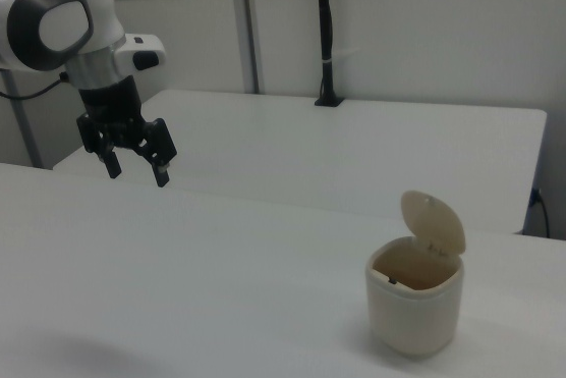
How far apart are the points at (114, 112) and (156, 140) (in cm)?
6.5
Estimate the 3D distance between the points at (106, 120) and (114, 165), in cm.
12.4
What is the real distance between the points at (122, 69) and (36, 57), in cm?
13.2
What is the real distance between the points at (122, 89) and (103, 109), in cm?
3.7
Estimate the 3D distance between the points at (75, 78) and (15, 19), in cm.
14.0
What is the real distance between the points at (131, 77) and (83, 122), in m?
0.11
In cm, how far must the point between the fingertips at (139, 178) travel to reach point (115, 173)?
4.4
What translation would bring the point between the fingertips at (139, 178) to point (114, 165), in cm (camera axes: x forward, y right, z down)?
1.2, -4.1, -2.1
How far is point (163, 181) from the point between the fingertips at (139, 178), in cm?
5.3
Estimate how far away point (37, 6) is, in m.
0.66
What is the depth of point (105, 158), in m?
0.92
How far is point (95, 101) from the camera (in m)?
0.81
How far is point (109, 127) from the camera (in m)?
0.87
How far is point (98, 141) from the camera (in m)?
0.93
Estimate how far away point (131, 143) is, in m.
0.86
